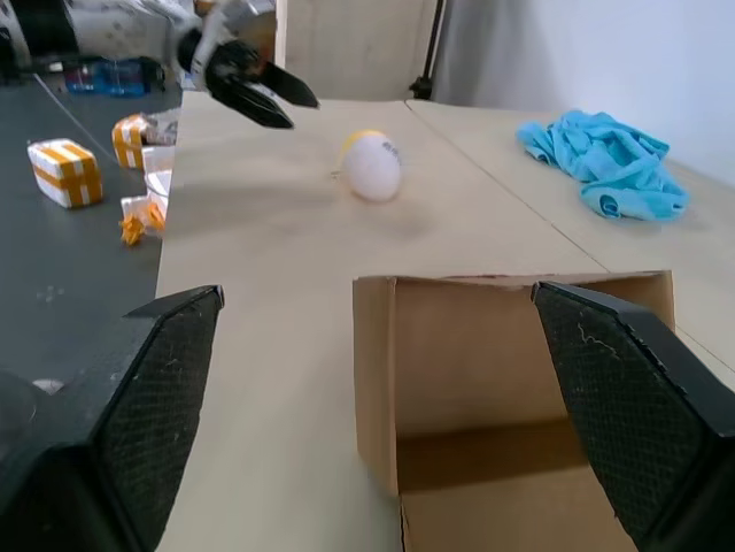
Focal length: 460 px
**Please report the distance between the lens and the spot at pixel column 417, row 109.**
Its depth is about 894 mm.

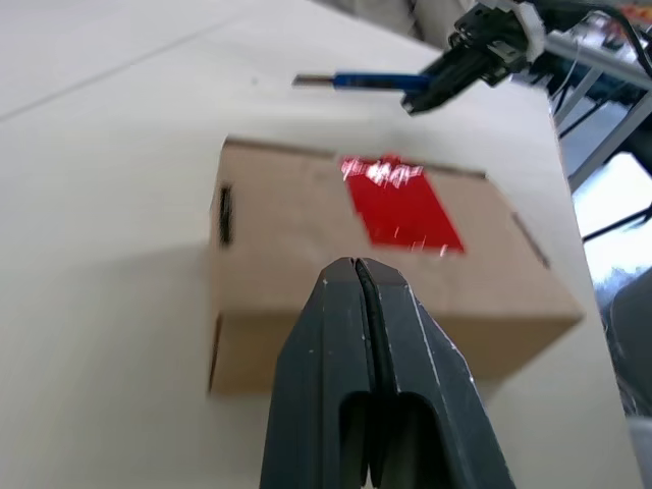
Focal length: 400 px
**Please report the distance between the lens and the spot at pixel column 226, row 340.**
Its depth is about 132 mm.

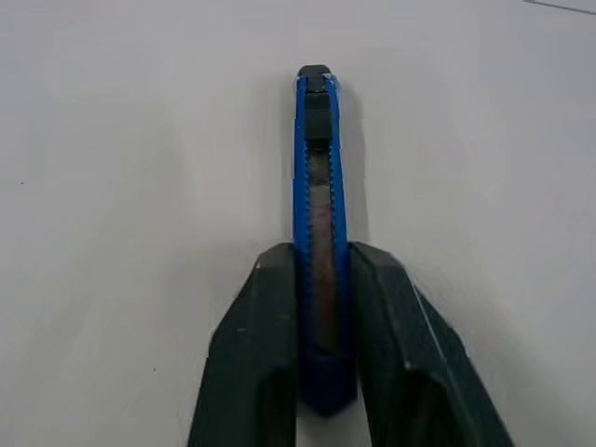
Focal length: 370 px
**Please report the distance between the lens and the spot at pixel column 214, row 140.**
Its depth is about 126 mm.

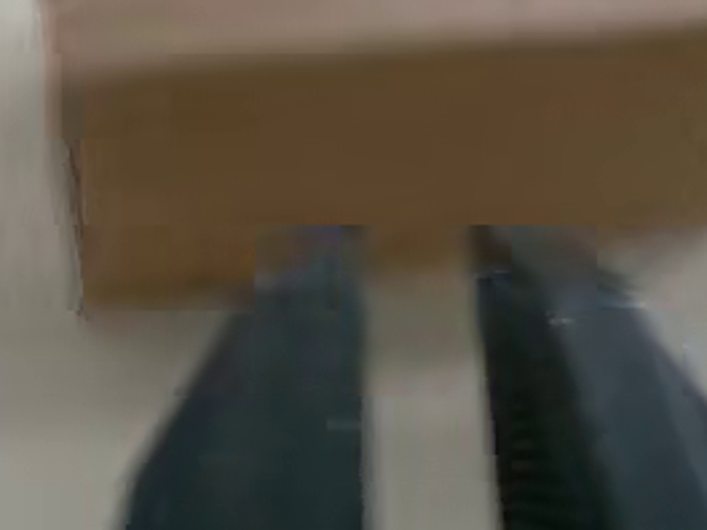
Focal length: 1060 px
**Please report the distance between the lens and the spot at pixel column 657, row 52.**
Its depth is about 176 mm.

